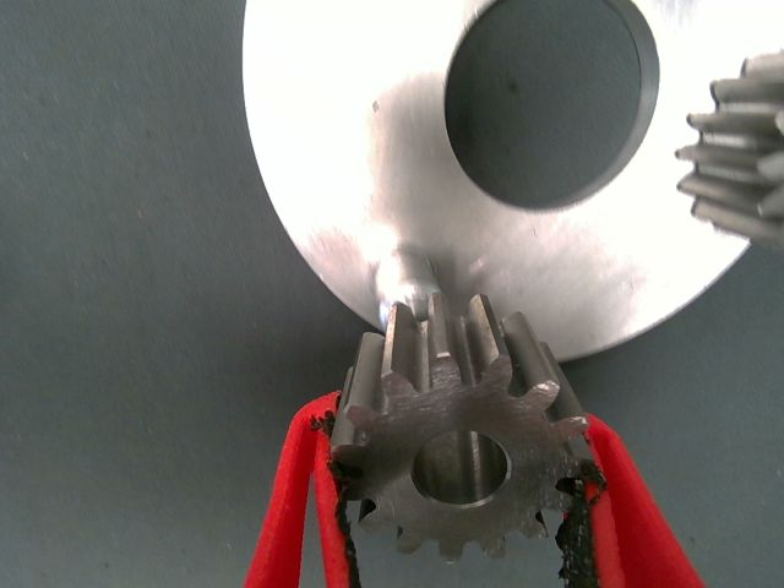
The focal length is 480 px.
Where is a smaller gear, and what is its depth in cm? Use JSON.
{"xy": [461, 423], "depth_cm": 7.4}
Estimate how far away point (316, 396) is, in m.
0.143
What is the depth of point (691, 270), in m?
0.132
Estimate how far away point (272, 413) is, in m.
0.144
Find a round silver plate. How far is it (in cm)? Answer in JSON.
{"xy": [365, 180], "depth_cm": 11.4}
